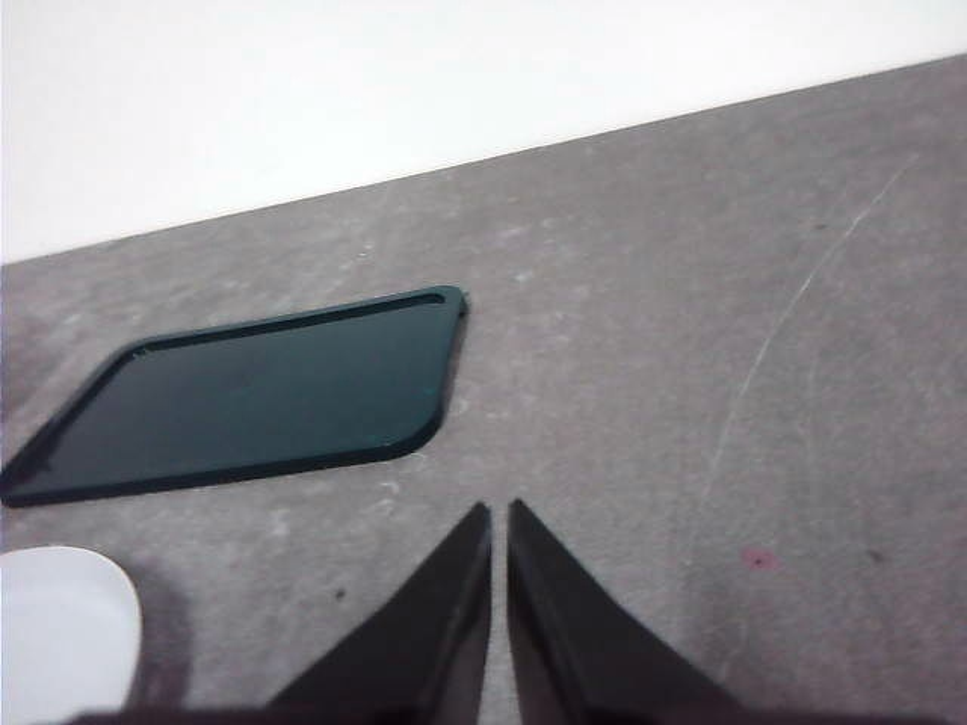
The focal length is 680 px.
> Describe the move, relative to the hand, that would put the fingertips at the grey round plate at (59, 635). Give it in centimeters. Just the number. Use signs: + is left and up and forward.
[18.4, -13.9, 12.2]
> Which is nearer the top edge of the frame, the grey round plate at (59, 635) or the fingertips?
The fingertips
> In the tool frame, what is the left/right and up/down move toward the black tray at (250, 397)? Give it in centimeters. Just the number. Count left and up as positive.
[14.8, -9.8]
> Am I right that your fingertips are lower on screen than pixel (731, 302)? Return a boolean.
True
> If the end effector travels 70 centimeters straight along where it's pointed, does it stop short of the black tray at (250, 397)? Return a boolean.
False
